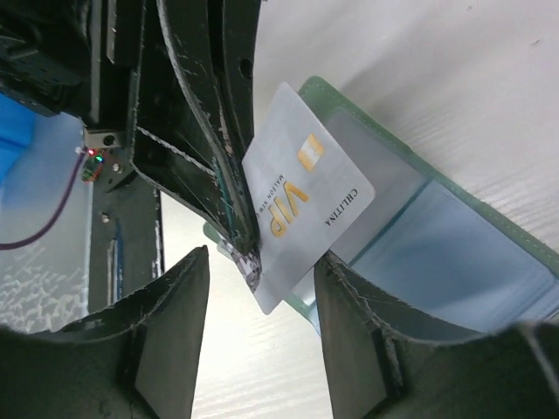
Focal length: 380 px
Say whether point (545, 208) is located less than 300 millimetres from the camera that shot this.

yes

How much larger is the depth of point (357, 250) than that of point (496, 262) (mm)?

45 millimetres

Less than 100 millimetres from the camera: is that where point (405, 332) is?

yes

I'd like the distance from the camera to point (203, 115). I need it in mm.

151 millimetres

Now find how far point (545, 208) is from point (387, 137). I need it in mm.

83 millimetres

